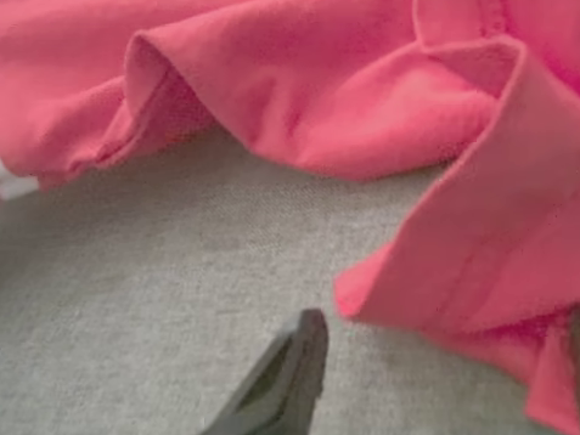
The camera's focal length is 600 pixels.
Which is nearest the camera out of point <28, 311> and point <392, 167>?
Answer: Point <392, 167>
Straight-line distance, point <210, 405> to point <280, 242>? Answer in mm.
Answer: 42 millimetres
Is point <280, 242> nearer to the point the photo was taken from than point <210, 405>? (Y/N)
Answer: N
